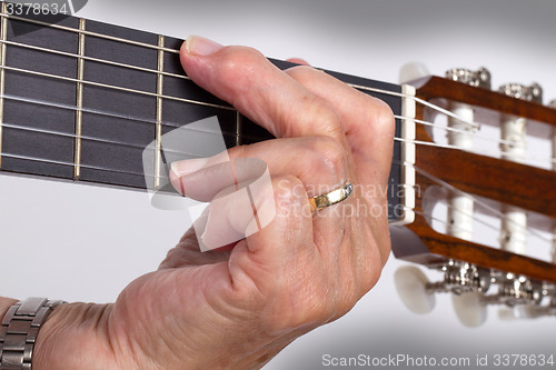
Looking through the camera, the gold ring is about 34.1 centimeters away.
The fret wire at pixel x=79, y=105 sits 34.9 centimeters from the camera.
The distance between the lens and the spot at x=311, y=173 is 33.8 centimeters.
